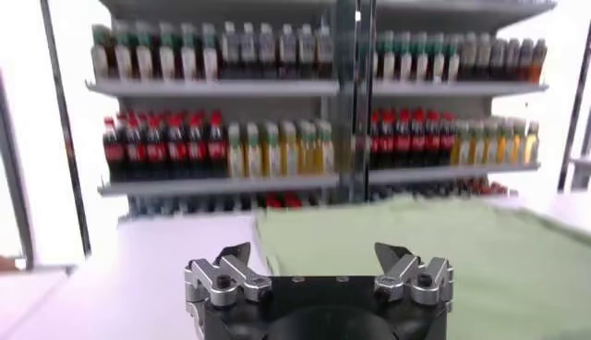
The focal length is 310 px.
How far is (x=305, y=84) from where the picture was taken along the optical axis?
0.990m

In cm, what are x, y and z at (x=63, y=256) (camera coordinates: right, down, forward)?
(-135.7, 47.5, 176.2)

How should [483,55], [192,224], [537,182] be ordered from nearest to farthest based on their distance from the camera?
[192,224]
[483,55]
[537,182]

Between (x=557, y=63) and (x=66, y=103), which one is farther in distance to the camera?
(x=557, y=63)

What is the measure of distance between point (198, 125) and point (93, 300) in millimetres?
671

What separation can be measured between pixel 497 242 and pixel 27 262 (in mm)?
2190

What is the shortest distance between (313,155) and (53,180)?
1.511 m

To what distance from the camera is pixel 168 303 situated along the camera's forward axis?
1.055 ft

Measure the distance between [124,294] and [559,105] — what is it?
94.78 inches

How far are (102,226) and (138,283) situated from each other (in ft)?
4.926

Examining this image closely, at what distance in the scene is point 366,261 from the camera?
1.278 feet

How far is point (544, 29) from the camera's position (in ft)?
5.418

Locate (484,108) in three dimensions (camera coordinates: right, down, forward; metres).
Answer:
(0.824, -0.289, 1.320)

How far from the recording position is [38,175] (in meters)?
1.621

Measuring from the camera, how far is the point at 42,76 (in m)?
1.473

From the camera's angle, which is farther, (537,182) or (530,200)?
(537,182)

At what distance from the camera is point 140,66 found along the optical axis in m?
0.922

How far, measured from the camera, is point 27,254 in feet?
5.547

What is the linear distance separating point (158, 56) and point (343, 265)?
2.900 ft

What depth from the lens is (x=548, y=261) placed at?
0.386 m

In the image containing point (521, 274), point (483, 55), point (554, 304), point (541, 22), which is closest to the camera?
point (554, 304)

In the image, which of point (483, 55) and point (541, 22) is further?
point (541, 22)

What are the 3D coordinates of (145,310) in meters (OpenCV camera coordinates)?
(-0.155, 0.140, 0.312)
